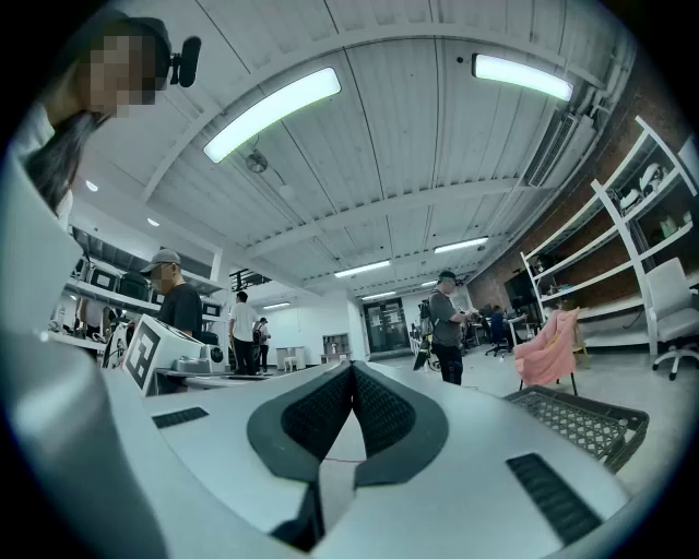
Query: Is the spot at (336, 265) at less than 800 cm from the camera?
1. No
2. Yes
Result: 2
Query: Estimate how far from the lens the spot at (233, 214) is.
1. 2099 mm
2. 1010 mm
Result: 1
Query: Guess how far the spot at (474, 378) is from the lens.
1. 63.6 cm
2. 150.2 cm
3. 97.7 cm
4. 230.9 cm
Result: 4
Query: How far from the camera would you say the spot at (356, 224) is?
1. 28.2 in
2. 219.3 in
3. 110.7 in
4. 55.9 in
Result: 3
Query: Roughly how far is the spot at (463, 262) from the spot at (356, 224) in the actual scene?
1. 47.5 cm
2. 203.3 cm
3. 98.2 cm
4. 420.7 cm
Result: 4
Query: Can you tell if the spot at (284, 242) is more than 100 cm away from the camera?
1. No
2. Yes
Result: 2
